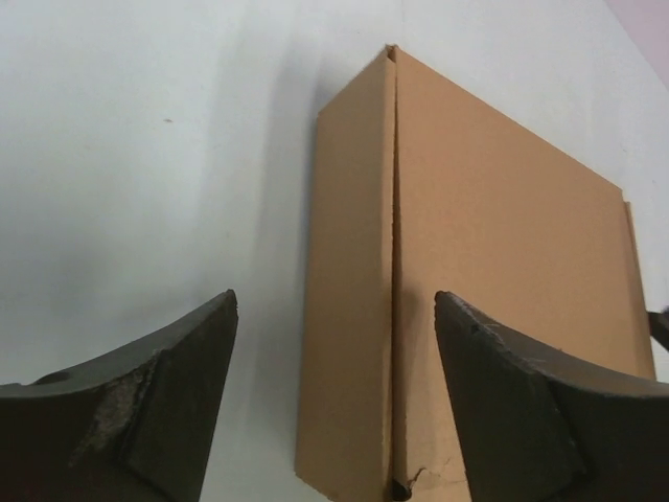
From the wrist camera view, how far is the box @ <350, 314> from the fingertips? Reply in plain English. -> From the fingertips, the distance to the box @ <350, 314> comes to 24 millimetres.
